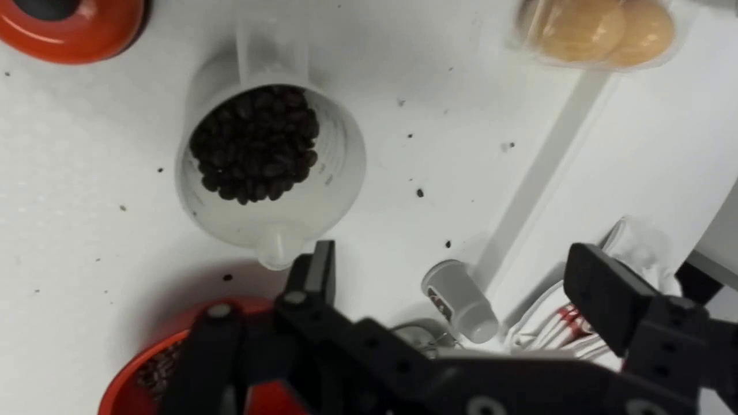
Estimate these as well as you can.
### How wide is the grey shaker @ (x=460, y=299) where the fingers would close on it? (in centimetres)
3.9 cm, roughly.

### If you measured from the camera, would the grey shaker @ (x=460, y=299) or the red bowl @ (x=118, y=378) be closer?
The nearer one is the red bowl.

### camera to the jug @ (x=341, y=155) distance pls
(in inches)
It's roughly 8.4 in from the lens.

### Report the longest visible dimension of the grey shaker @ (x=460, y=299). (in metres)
About 0.078 m.

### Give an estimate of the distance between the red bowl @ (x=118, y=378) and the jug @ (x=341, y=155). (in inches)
Roughly 7.2 in.

